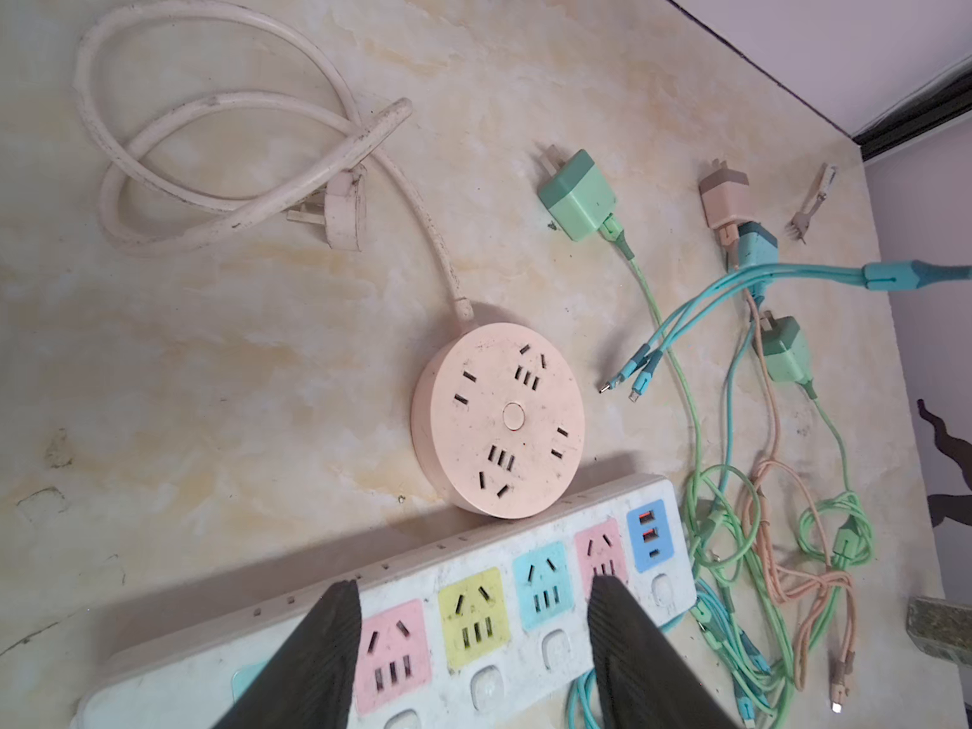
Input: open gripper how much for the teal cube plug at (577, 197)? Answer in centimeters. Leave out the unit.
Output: 4.5
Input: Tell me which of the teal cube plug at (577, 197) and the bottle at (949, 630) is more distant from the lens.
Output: bottle
